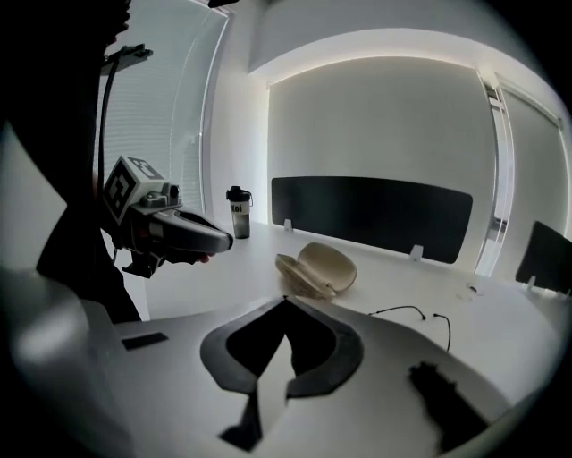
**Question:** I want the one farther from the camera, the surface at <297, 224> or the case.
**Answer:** Between the surface at <297, 224> and the case, the more distant from the lens is the surface at <297, 224>.

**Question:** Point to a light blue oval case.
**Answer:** No light blue oval case in view, so I can't say.

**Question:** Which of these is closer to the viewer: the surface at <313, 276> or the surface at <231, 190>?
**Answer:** Of the surface at <231, 190> and the surface at <313, 276>, the one nearer the lens is the surface at <313, 276>.

